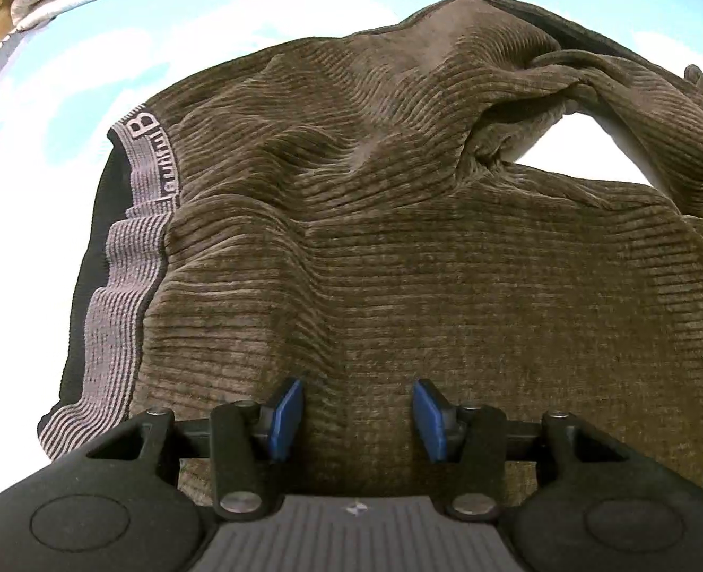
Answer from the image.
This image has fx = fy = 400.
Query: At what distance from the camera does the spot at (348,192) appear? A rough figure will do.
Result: 21 cm
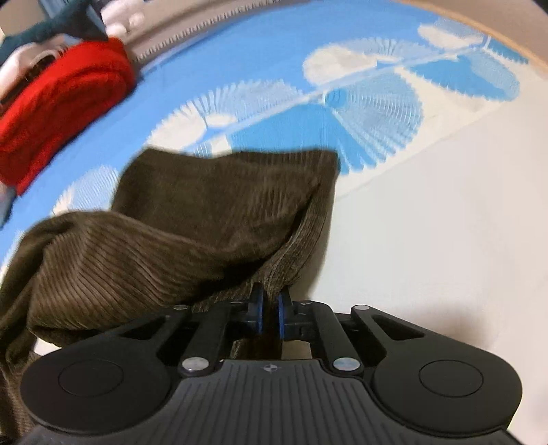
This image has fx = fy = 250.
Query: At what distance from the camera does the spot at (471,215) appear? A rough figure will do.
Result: 18 cm
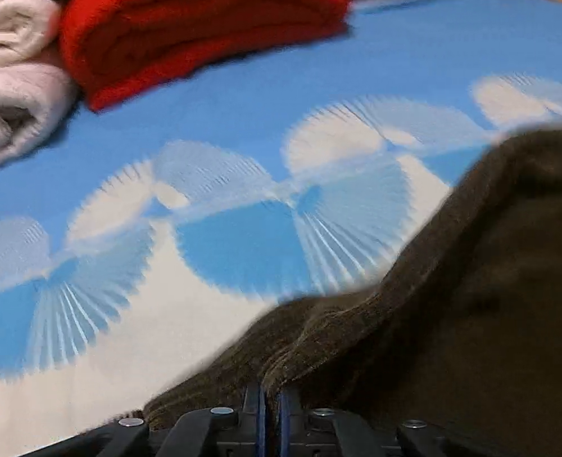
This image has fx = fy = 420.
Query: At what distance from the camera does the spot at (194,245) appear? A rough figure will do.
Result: 44 cm
